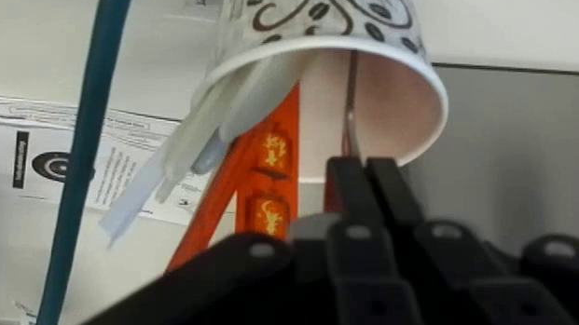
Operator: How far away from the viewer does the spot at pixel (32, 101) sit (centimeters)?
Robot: Roughly 41.9cm
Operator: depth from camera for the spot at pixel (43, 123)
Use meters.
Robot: Roughly 0.433m
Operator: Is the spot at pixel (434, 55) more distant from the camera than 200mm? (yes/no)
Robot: Yes
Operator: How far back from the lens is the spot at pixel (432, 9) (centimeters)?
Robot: Roughly 35.3cm
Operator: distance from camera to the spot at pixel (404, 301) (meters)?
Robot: Roughly 0.101m
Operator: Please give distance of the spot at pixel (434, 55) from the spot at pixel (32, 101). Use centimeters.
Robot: Roughly 24.5cm
